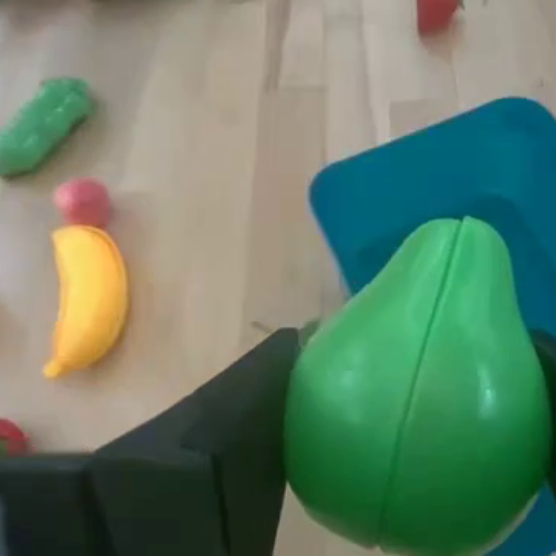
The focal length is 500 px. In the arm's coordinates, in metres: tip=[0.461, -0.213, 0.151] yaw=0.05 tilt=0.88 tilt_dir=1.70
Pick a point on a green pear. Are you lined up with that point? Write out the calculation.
Green pear: pixel (420, 431)
Where the gripper would land, going straight down: (400, 361)
Offset right in the image: about 0.002 m
Offset up in the image: about -0.021 m
Image right, in the arm's axes = (cos(yaw), sin(yaw)) = (cos(0.05), sin(0.05)) = (0.999, 0.050)
Image up, in the arm's axes = (-sin(yaw), cos(yaw)) = (-0.050, 0.999)
Move = offset right * image right + offset up * image up = 0.002 * (0.999, 0.050) + (-0.021) * (-0.050, 0.999) = (0.003, -0.021) m
New position = tip + move = (0.461, -0.213) + (0.003, -0.021) = (0.464, -0.234) m
Distance to move = sqrt(0.003^2 + (-0.021)^2) = 0.021 m
Lined up (within 0.02 m)? 0.021 >= 0.02, so no
